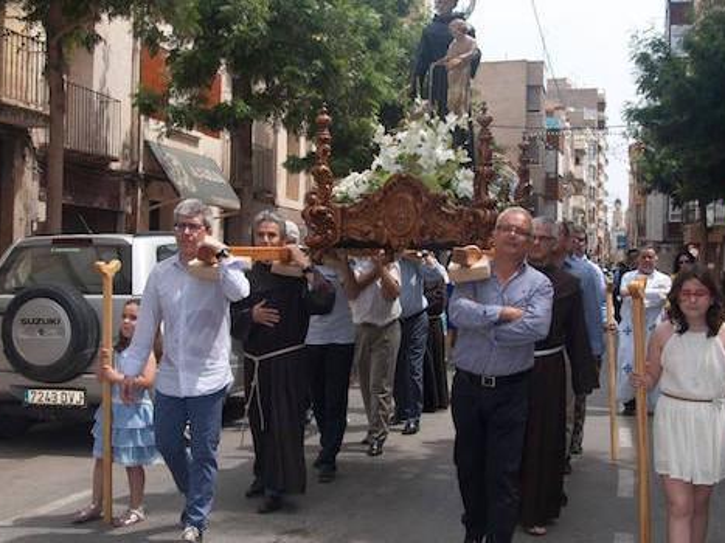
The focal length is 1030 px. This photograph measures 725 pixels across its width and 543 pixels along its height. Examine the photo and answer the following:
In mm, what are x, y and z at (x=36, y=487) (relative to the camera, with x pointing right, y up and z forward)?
(-2312, -1536, 7374)

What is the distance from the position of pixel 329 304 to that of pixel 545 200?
6654 cm

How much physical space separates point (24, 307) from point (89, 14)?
5448mm

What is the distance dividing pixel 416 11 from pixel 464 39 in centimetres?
1861

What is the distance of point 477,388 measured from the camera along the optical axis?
524 centimetres

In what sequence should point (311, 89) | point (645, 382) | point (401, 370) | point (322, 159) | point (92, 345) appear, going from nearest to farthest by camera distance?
point (645, 382)
point (322, 159)
point (92, 345)
point (401, 370)
point (311, 89)

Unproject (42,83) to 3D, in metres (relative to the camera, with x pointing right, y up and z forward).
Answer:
(-5.17, 3.05, 16.83)

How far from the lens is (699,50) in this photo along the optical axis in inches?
870

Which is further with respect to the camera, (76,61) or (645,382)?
(76,61)

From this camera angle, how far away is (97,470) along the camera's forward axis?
643 cm

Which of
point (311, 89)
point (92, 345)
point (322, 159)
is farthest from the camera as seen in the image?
point (311, 89)

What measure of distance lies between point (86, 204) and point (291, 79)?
4920mm

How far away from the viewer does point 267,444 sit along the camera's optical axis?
21.3 ft

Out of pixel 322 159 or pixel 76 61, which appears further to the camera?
pixel 76 61

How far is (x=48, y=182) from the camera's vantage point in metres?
12.7

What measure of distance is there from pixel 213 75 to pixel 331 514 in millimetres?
11657

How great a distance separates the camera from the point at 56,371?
8.16 m

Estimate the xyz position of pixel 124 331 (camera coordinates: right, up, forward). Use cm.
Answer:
(-152, -38, 664)

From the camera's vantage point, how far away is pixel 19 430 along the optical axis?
9601mm

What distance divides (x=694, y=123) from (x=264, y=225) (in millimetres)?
18084

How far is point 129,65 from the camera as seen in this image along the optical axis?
20.4 meters

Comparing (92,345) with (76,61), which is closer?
(92,345)

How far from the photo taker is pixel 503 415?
518 centimetres
